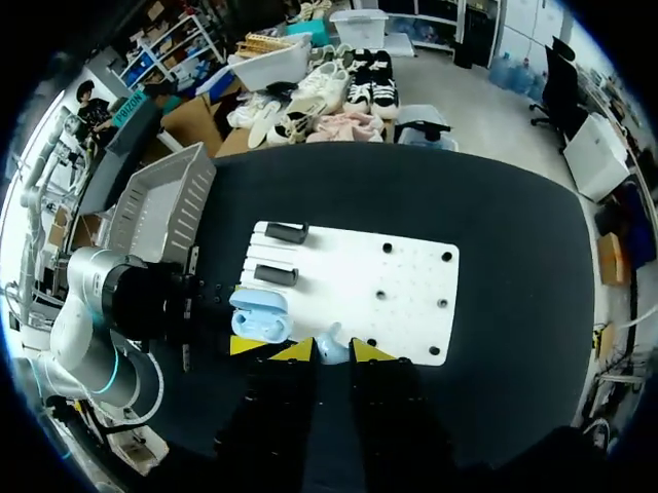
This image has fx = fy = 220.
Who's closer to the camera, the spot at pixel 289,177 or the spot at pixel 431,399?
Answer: the spot at pixel 431,399
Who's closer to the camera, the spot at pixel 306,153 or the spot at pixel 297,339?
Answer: the spot at pixel 297,339
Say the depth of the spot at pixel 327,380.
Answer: ~10.0 inches
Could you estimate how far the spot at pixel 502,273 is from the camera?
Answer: ~9.6 inches
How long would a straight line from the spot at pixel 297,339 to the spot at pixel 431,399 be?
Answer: ~7.8 inches
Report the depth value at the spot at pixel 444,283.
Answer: ~9.9 inches
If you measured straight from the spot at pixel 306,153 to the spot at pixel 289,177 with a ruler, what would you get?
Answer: ~2.3 inches
